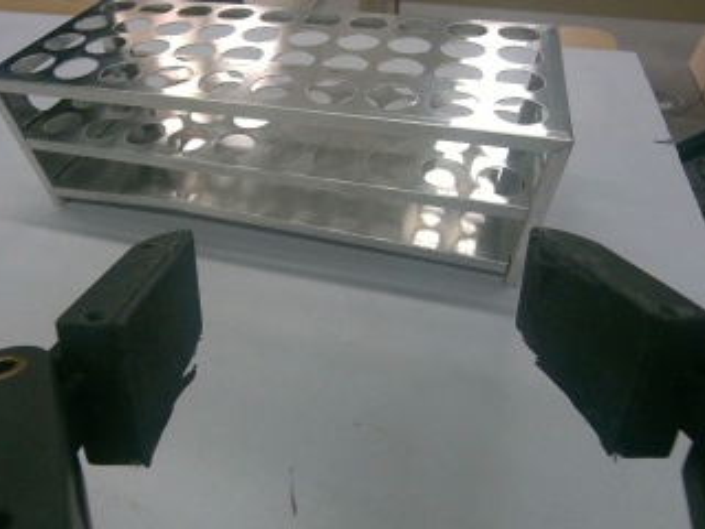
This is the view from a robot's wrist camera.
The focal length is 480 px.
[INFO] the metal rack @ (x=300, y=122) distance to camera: 18.0 cm.
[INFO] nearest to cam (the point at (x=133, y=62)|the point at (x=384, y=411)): The point at (x=384, y=411).
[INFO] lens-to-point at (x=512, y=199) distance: 18.5 cm.
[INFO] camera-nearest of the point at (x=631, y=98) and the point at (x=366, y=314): The point at (x=366, y=314).
